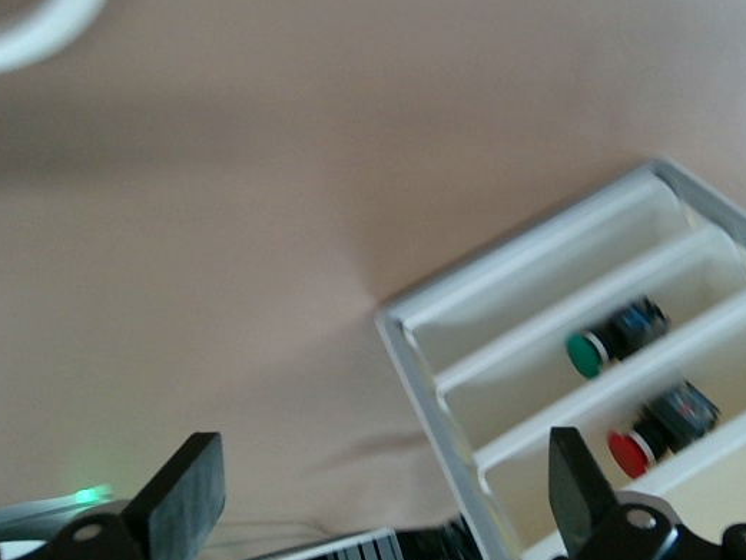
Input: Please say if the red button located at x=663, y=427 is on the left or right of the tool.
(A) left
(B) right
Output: B
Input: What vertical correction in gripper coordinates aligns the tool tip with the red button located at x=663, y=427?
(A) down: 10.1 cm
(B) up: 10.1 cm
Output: A
